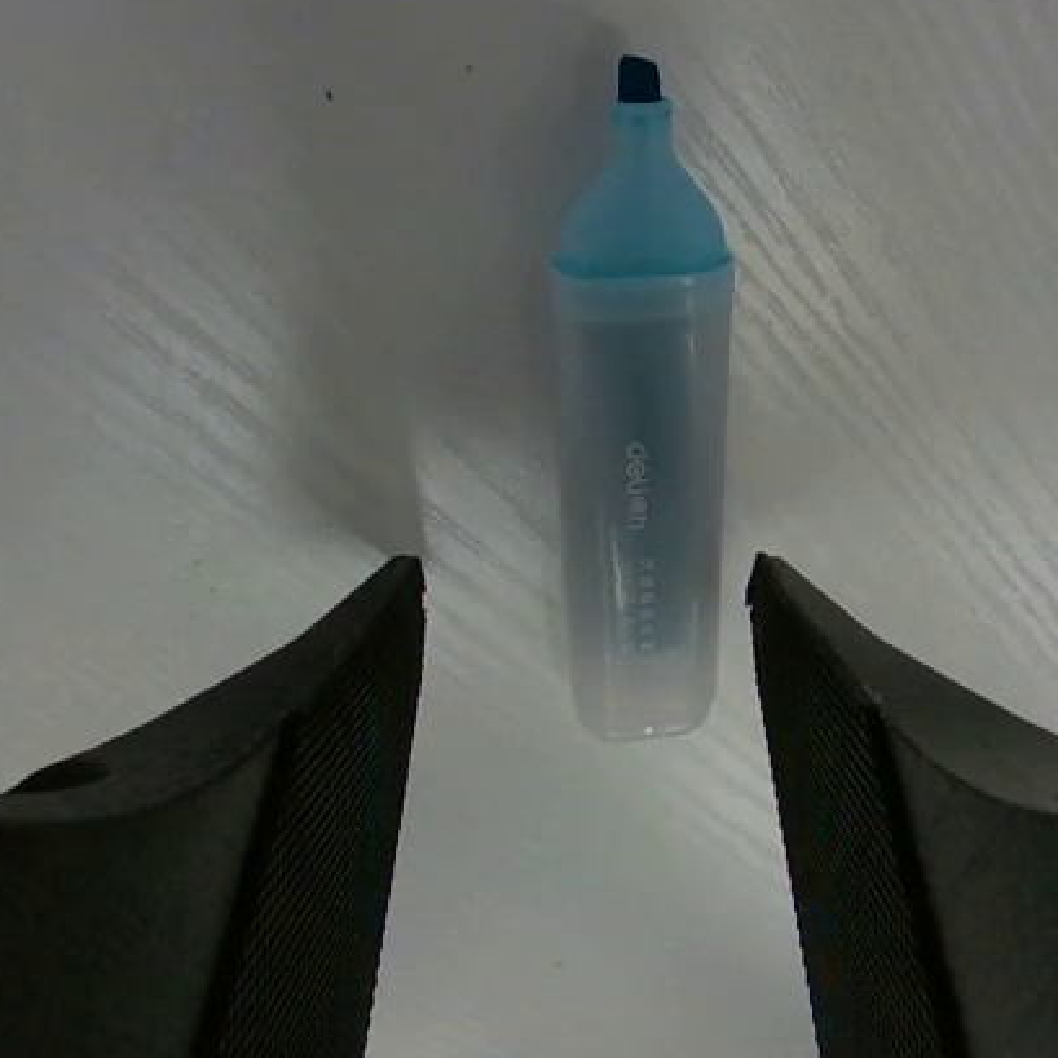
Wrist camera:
<question>Ignore everything else; how wide is the highlighter in centimeters?</question>
<answer>2.4 centimeters</answer>
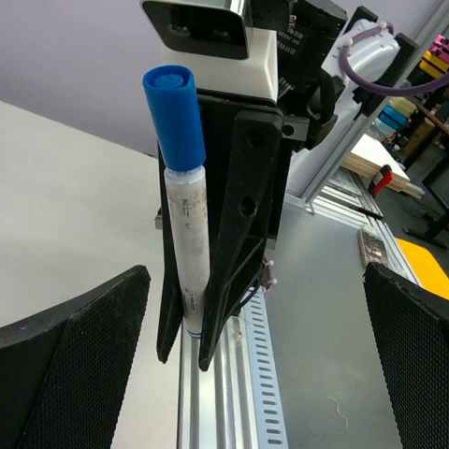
<question>Ignore everything else; how wide is the dark blue cap in centimeters?</question>
<answer>1.5 centimeters</answer>
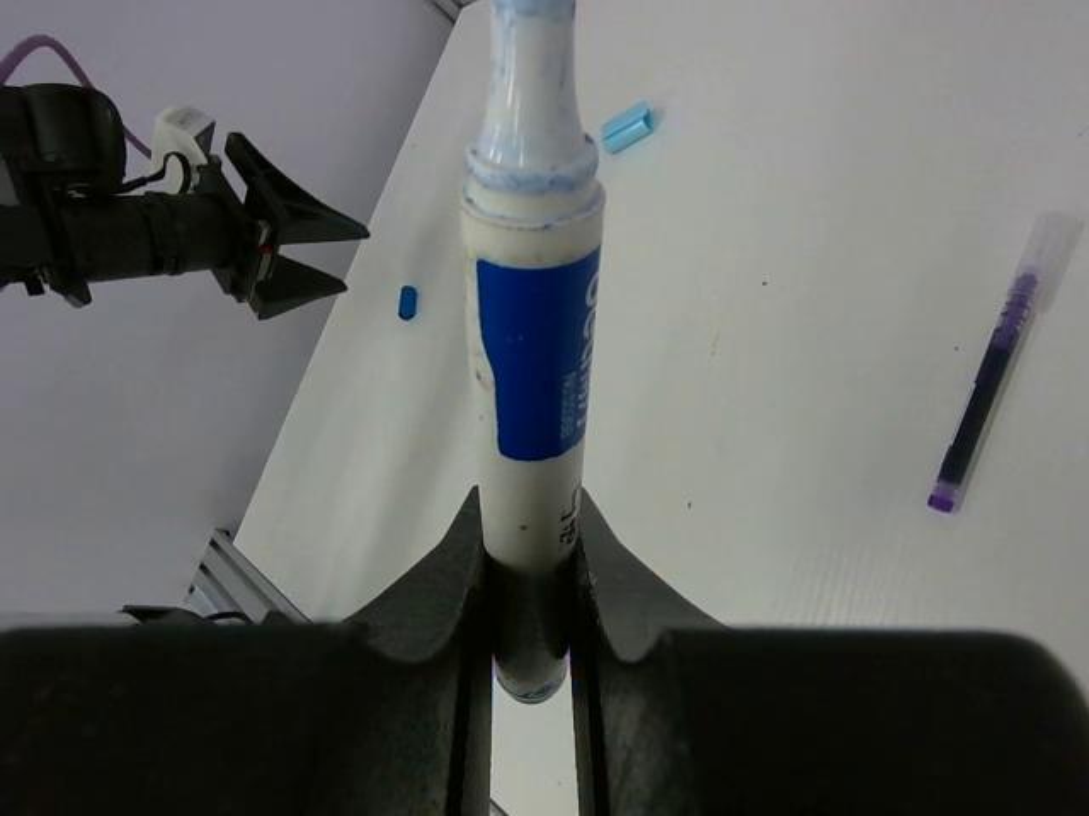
<question>Ignore everything else; how wide is the blue label in centimeters?</question>
<answer>1.2 centimeters</answer>
